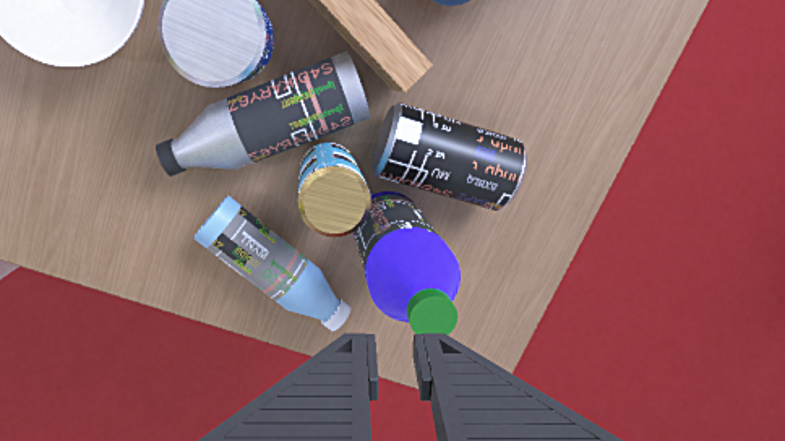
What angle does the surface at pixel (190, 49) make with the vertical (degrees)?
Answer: 90°
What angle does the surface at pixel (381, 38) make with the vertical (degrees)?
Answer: 90°
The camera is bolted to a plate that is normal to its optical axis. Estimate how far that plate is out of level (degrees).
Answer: 17°
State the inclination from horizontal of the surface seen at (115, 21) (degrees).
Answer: 43°
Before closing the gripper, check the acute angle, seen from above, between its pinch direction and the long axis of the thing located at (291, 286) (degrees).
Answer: 42°
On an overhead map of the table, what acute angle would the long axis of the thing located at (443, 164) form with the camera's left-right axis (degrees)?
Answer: 18°
